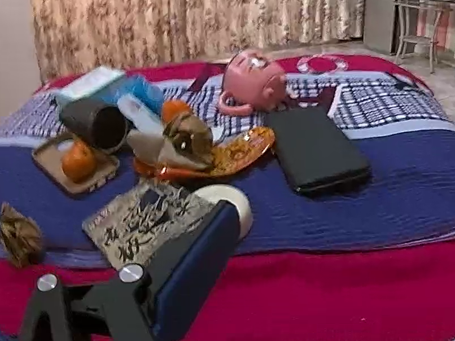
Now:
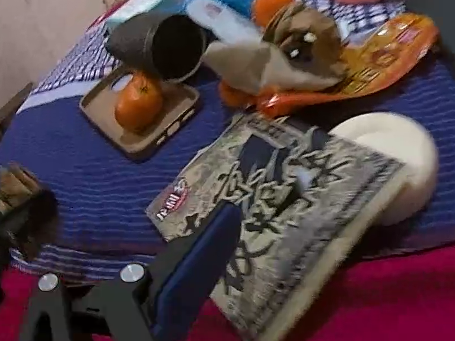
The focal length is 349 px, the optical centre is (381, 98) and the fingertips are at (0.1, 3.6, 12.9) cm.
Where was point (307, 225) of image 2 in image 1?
[169, 231]
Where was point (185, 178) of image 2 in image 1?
[108, 208]
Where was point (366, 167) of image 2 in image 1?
[204, 209]
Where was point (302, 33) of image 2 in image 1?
[188, 132]
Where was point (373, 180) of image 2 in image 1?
[206, 215]
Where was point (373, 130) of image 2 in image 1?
[216, 194]
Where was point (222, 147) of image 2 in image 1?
[131, 194]
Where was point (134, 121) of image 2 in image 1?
[74, 172]
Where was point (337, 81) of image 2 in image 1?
[206, 166]
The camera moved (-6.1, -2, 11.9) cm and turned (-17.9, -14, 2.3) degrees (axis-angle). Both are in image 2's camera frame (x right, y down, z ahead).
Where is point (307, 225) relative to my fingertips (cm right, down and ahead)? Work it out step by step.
Match in image 1: (169, 231)
Lens distortion: too large to triangulate
Depth by eye ≈ 11.9 cm
Right of the camera ≈ -2.7 cm
Down from the camera ≈ 4.6 cm
Offset = (right, down, depth) − fingertips = (-2.7, 4.6, 11.9) − (0.1, 3.6, 12.9) = (-2.8, 1.0, -1.0) cm
Is that point where the fingertips would close? maybe
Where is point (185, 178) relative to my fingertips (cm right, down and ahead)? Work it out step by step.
Match in image 1: (108, 208)
Lens distortion: too large to triangulate
Depth by eye ≈ 15.7 cm
Right of the camera ≈ -10.2 cm
Down from the camera ≈ 4.1 cm
Offset = (right, down, depth) − fingertips = (-10.2, 4.1, 15.7) − (0.1, 3.6, 12.9) = (-10.3, 0.5, 2.8) cm
Is that point where the fingertips would close? no
